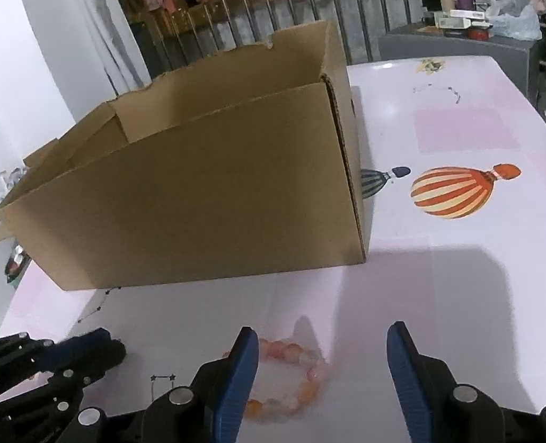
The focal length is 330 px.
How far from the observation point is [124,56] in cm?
118.7

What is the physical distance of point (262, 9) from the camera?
6.235ft

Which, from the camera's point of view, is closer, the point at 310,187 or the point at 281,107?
the point at 281,107

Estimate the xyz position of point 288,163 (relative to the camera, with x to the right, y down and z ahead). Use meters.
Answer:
(0.007, -0.026, 0.145)

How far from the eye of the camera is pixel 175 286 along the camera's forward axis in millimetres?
228

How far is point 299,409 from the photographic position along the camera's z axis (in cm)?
13.4

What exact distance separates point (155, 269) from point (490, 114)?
1.107 feet

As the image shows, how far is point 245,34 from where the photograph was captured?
2.06 metres

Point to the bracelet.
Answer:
(290, 381)

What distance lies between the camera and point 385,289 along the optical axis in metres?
0.17

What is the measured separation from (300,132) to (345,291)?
0.09 m

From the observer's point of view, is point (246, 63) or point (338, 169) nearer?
point (338, 169)

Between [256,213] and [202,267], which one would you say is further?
[202,267]

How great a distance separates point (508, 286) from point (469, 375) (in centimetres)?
5.7

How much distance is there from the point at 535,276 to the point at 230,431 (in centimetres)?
17.0

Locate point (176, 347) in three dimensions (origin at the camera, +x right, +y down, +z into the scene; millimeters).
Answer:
(-62, 77, 186)

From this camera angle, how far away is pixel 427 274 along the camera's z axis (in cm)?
16.4

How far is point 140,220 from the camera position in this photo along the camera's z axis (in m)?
0.18
